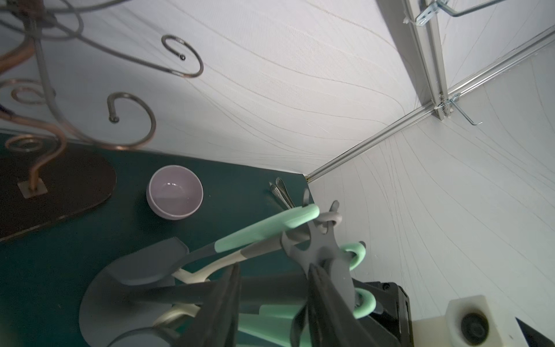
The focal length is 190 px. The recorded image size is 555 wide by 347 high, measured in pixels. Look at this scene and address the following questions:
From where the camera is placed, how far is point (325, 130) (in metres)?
0.66

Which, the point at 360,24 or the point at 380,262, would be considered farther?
the point at 380,262

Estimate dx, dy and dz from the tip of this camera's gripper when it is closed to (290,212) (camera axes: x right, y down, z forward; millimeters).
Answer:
(11, -24, 29)

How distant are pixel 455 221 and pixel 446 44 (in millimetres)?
489

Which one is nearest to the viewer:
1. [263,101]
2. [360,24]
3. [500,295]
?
[360,24]

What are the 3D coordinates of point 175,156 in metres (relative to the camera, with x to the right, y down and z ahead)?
(-0.268, -0.027, 0.528)

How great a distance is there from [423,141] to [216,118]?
2.337 ft

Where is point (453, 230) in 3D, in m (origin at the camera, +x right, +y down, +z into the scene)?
(0.571, 0.185, 0.617)

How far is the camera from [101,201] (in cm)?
36.1

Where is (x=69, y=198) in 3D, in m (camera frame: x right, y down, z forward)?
(-0.350, 0.050, 0.332)

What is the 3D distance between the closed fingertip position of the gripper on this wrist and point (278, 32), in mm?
357

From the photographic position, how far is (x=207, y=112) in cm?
44.5

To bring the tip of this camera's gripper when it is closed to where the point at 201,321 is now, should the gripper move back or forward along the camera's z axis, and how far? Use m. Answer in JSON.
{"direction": "back", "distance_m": 0.029}

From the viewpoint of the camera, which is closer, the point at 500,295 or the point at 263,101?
the point at 263,101

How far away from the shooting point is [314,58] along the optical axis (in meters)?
0.40

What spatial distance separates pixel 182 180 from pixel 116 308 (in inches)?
9.45

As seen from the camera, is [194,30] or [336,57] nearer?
[194,30]

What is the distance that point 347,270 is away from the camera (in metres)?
0.12

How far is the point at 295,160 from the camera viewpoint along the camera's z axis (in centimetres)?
79.6

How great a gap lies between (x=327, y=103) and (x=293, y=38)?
22.3 cm

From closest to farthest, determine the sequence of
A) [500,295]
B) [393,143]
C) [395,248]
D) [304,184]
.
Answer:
[500,295]
[395,248]
[393,143]
[304,184]

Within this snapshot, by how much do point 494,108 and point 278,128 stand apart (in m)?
0.66

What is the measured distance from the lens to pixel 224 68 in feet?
1.19

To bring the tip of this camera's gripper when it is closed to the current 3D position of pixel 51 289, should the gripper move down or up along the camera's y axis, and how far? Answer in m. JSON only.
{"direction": "down", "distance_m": 0.120}

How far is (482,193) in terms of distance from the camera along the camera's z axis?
58.4 centimetres

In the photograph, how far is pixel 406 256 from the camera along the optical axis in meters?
0.69

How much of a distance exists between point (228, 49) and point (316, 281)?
35.7cm
